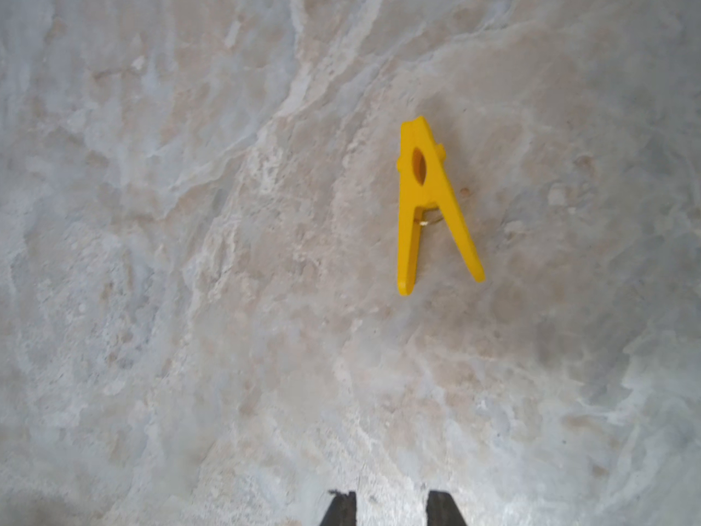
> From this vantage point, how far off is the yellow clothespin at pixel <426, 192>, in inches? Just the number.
5
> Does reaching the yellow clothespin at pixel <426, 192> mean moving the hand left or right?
right
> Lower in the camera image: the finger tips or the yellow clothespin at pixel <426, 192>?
the finger tips
